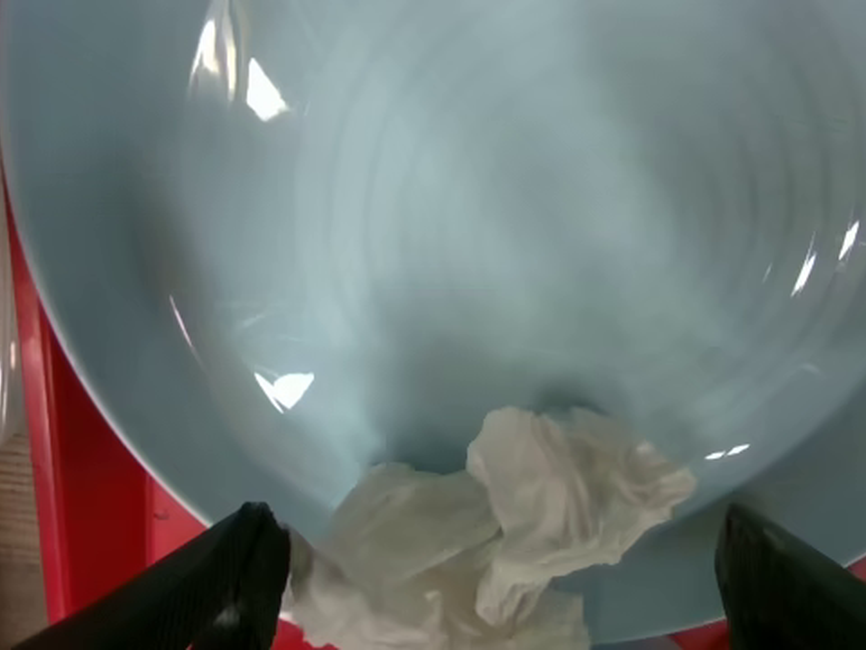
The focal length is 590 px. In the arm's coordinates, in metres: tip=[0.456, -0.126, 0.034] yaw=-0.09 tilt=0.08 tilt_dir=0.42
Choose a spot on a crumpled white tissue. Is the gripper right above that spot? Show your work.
Crumpled white tissue: pixel (511, 515)
Spot straight below the gripper: (492, 481)
Error right in the picture ≈ 0.003 m
Error up in the picture ≈ -0.004 m
Picture right, in the arm's axes = (cos(yaw), sin(yaw)) = (cos(-0.09), sin(-0.09)) = (0.996, -0.090)
Picture up, in the arm's axes = (-sin(yaw), cos(yaw)) = (0.090, 0.996)
Move = error right × picture right + error up × picture up = 0.003 × (0.996, -0.090) + (-0.004) × (0.090, 0.996) = (0.003, -0.004) m
Target = tip + move = (0.456, -0.126) + (0.003, -0.004) = (0.459, -0.130) m
Distance to move = √(0.003² + (-0.004)²) = 0.005 m
Lined up (within 0.02 m)? 0.005 < 0.02, so yes
